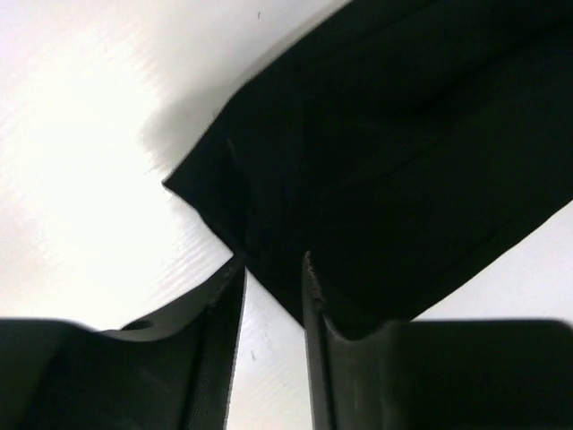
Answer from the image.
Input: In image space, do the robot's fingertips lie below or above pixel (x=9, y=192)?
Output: below
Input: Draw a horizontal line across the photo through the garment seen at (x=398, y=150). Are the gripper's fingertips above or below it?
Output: below
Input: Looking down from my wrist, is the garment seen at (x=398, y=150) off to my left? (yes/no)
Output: no
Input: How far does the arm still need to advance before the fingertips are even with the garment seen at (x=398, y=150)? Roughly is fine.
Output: 4in
